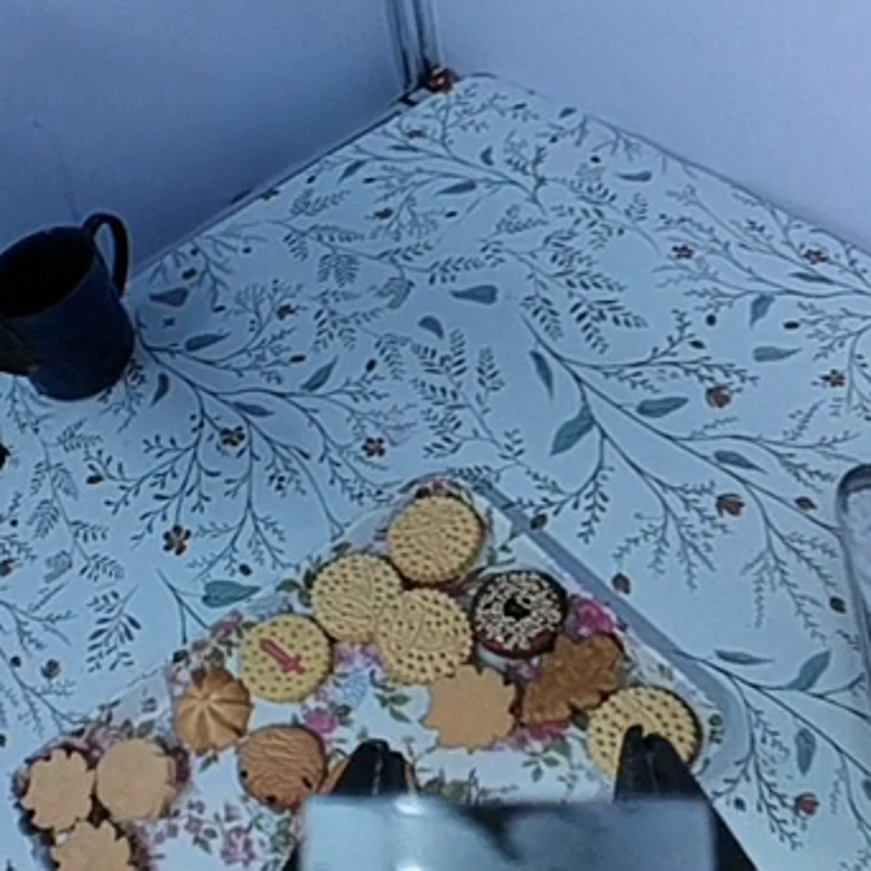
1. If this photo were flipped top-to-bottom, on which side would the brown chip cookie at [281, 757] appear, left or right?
left
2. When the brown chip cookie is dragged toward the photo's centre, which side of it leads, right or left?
right
